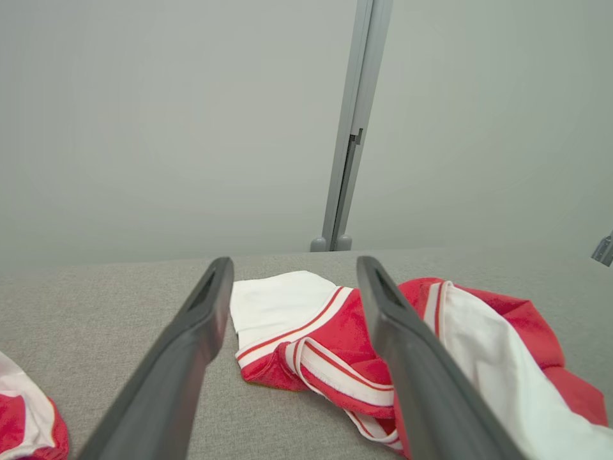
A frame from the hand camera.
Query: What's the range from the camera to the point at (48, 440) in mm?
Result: About 184 millimetres
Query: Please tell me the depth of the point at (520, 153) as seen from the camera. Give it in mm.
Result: About 823 millimetres
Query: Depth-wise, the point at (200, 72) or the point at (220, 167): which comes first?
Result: The point at (200, 72)
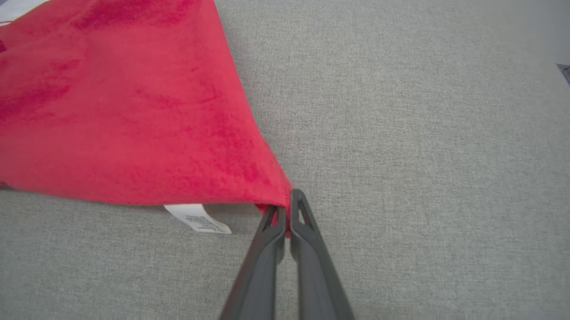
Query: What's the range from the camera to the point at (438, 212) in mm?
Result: About 154 millimetres
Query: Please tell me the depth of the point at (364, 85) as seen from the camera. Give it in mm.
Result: About 189 millimetres
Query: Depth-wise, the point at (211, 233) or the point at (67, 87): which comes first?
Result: The point at (211, 233)
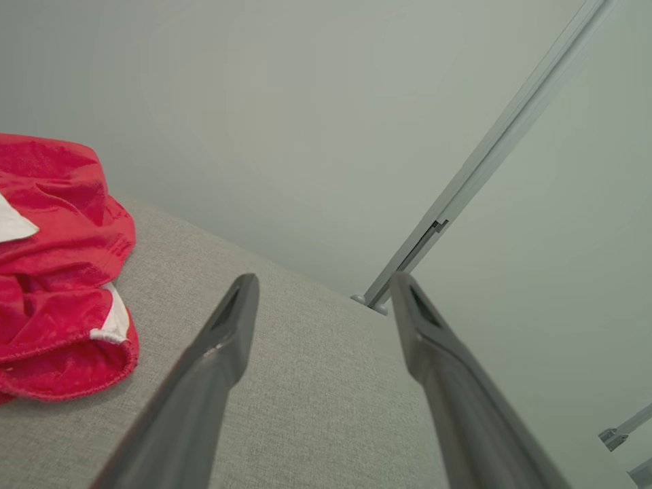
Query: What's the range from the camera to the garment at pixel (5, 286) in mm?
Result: About 199 millimetres
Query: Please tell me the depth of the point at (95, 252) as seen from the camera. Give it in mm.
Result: About 265 millimetres
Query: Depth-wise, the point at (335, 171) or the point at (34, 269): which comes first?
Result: The point at (34, 269)
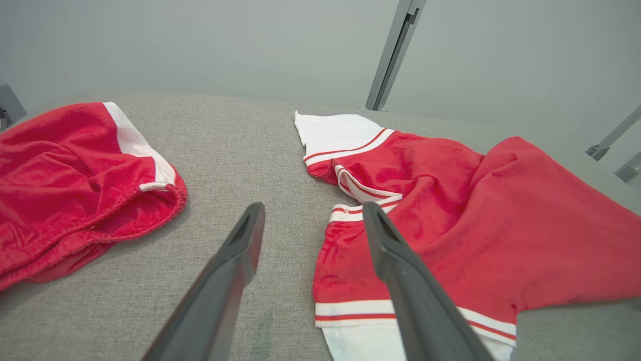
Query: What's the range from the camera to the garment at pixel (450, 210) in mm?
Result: About 246 millimetres
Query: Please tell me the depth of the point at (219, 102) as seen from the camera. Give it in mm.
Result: About 391 millimetres
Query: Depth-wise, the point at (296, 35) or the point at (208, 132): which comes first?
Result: The point at (208, 132)
